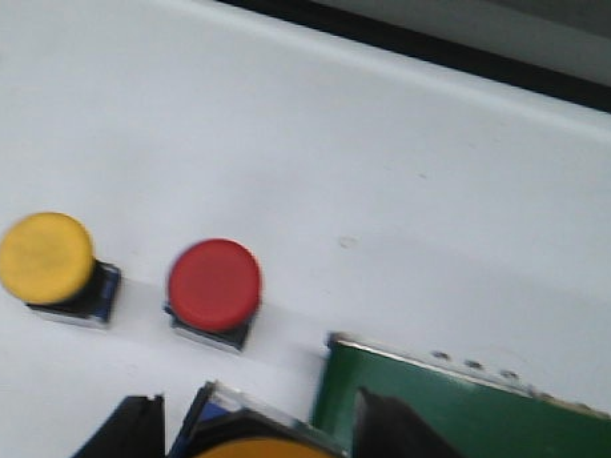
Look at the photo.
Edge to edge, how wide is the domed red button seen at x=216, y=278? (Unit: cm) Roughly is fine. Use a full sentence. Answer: The real width of the domed red button seen at x=216, y=278 is roughly 4 cm.
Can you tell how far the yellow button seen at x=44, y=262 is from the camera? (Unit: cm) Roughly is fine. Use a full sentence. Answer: Measured from the camera, the yellow button seen at x=44, y=262 is 26 cm away.
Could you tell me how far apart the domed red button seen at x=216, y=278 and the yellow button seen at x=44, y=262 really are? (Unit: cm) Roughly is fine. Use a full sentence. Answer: From the domed red button seen at x=216, y=278 to the yellow button seen at x=44, y=262 it is 7 cm.
